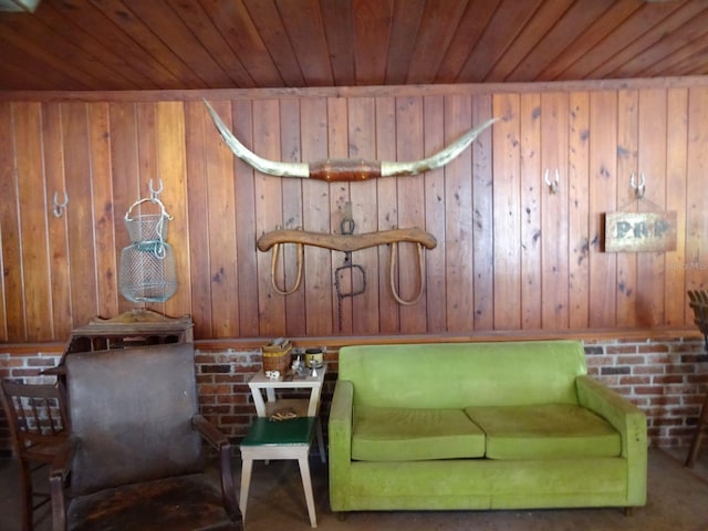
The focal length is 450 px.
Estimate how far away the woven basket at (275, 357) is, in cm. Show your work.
Endpoints: (283, 340), (283, 375)
Real span ≈ 20.1 cm
Span in the image = 375 − 340 = 35 px
Distance from the camera = focal length × real span / span in the image = 450 × 20.1 / 35 = 258.4 cm
